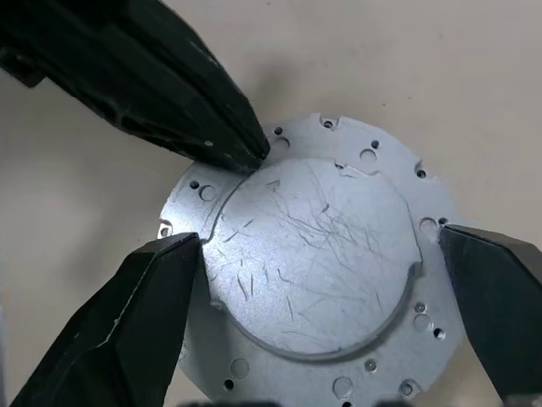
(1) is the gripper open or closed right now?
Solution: open, with its fingers spread around the part
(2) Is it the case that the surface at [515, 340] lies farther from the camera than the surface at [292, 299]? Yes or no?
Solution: no
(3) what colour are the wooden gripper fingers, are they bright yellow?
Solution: no, they're black
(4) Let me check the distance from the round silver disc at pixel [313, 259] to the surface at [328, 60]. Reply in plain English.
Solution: The distance from the round silver disc at pixel [313, 259] to the surface at [328, 60] is 0.086 meters.
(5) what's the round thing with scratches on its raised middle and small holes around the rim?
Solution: it's a flat silver-grey metal part, like a disc or flange.
